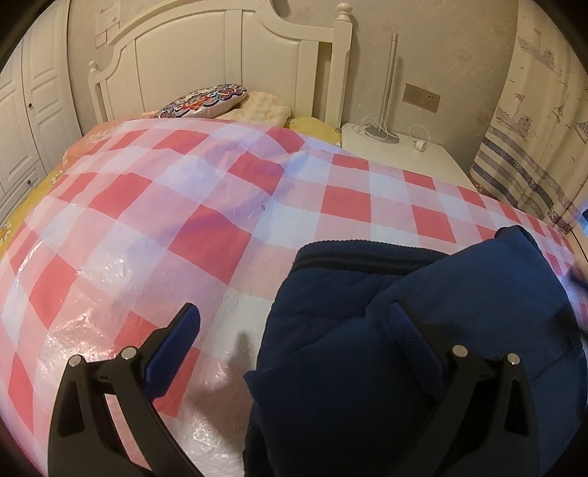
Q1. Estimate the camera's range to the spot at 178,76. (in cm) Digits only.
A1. 78.7

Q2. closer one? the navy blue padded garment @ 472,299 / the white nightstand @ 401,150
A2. navy blue padded garment

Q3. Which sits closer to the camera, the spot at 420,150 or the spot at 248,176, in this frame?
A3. spot at 248,176

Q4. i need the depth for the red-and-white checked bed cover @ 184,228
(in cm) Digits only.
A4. 17.4

